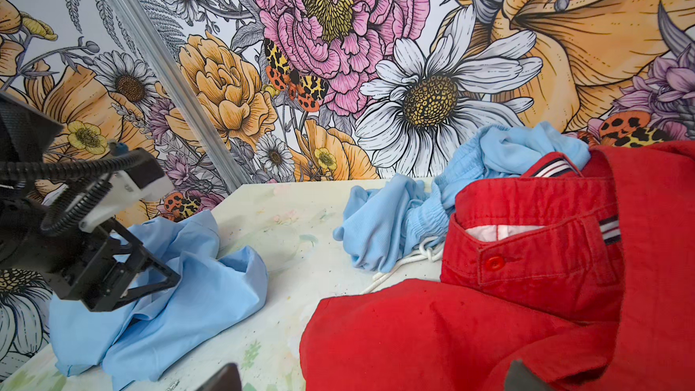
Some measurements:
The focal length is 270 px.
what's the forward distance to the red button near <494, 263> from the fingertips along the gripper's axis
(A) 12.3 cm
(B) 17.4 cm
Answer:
A
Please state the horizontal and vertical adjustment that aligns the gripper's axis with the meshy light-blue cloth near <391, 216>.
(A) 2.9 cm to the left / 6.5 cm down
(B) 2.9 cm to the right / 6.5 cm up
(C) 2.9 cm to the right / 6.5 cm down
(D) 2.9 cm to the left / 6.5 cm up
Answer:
C
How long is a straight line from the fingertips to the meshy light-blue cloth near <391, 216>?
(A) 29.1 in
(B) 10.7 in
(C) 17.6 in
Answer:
B
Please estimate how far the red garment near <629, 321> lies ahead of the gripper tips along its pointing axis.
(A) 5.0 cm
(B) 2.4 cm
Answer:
A
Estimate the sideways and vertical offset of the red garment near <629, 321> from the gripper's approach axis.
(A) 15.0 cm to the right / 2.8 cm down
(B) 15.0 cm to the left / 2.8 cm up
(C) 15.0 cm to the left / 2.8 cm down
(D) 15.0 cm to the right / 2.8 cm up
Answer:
A
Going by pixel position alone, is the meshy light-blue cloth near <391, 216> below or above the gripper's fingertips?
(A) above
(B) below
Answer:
A
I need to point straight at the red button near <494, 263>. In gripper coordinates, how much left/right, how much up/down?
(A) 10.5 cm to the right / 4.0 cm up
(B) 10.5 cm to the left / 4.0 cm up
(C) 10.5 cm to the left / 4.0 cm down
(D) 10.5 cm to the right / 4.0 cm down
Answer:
D
